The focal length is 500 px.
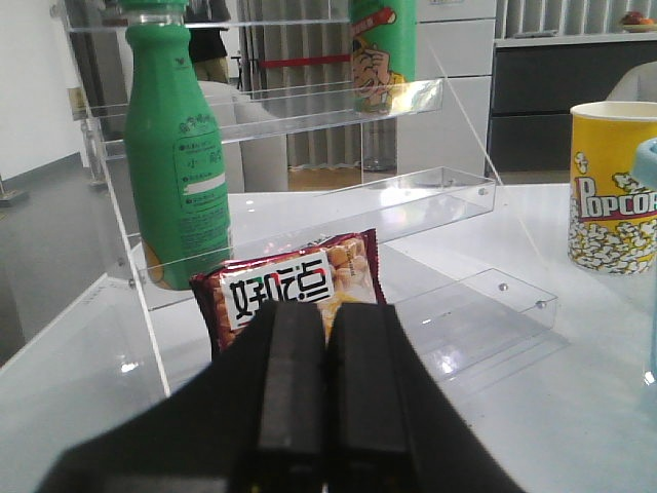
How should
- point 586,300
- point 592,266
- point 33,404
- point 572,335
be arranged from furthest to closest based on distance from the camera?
point 592,266 > point 586,300 > point 572,335 > point 33,404

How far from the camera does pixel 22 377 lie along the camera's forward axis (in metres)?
0.450

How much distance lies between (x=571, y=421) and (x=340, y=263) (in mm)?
201

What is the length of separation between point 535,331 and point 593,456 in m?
0.153

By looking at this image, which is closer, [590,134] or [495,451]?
[495,451]

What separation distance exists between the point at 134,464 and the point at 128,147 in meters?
0.315

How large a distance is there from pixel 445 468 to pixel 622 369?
425 mm

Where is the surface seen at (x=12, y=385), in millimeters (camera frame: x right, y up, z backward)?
(-274, -140, -439)

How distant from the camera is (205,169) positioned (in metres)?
0.349

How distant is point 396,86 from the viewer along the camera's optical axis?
492mm

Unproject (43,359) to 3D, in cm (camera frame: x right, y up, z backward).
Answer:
(-26.7, -12.7, -47.4)

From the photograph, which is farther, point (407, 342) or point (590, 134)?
point (590, 134)

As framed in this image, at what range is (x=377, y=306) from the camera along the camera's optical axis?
0.111 m

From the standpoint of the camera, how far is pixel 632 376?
40.8 centimetres

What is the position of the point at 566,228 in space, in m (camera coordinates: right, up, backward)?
(0.329, -0.007, -0.703)

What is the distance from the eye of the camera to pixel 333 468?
72 millimetres

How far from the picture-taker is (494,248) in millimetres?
664

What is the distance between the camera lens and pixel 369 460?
7.0 cm

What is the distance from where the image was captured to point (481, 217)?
2.542 feet

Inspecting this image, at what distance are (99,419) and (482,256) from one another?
46.2 centimetres

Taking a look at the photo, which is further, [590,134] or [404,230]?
[590,134]

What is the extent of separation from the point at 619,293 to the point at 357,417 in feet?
1.790

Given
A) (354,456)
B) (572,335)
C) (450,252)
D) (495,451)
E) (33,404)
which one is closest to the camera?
(354,456)
